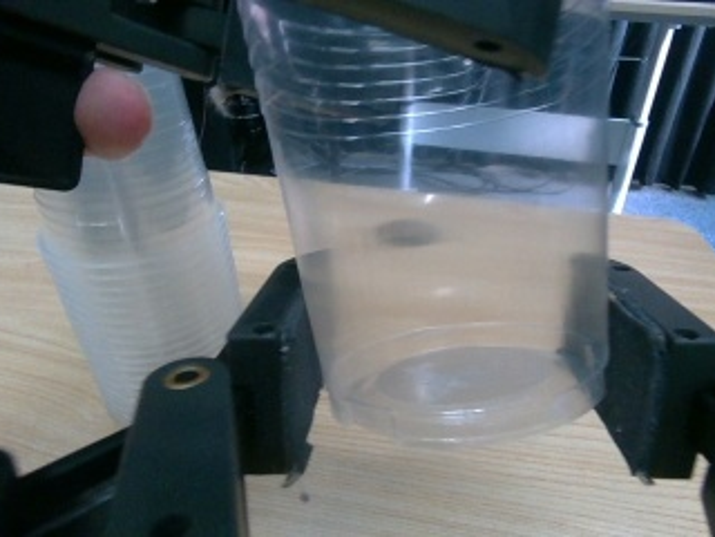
How far is the spot at (275, 25) from me, looking through this camera, in cm? Leave out the unit.

7.3

What is the distance between the camera and the spot at (626, 352), in cm? Leave out the unit.

7.7

Distance between the spot at (269, 173) and the spot at (275, 25) please
Report lengths in cm. Leave out the unit.

194.7

Tell me how far into the scene the spot at (202, 453) sits, measured from the camera. Report lengths in cm. Leave out the unit.

5.6

Is the spot at (365, 462) more remote from the camera than the spot at (27, 88)? Return a boolean.

true

Is the separation between the spot at (141, 128) and the camera under 5.1 cm? Return a boolean.

false

Along the viewing direction, how far away is the spot at (269, 173), in cm? Leave out the unit.

196.1

